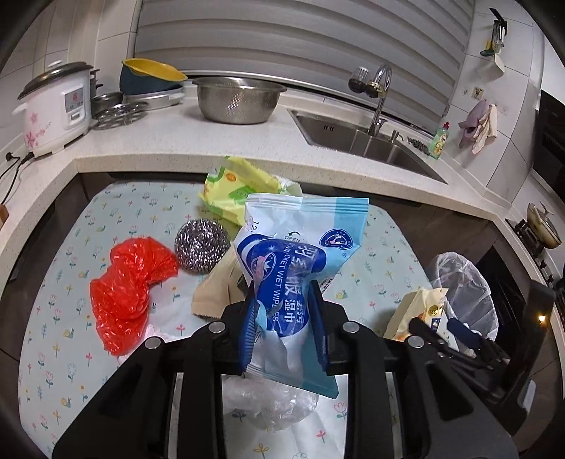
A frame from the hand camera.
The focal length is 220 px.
Let me know how far beyond the red plastic bag at column 127, row 290 the steel scourer at column 201, row 244 sits along the viewing direction. [centimetres]

9.9 cm

Which is further off, the tan paper bag at column 215, row 290 or the point at column 299, row 304?

The tan paper bag at column 215, row 290

From where this photo was taken, how far away is the yellow-green packet at column 237, row 191 in centimetres?

35.1 cm

Work out how far the wrapper at column 413, row 311 is from the camera's viewpoint. [centimetres]

19.8 cm

Estimate the camera's range to the point at column 176, row 356. [centimetres]

6.2 cm

